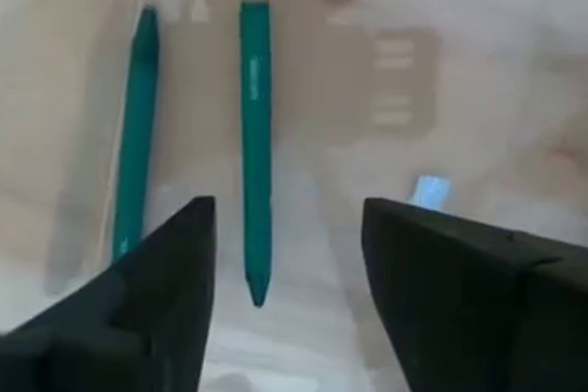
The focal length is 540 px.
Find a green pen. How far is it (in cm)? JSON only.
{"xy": [254, 17], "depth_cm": 15.0}
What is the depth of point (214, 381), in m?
0.187
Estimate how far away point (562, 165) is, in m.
0.166
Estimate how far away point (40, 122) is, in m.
0.162
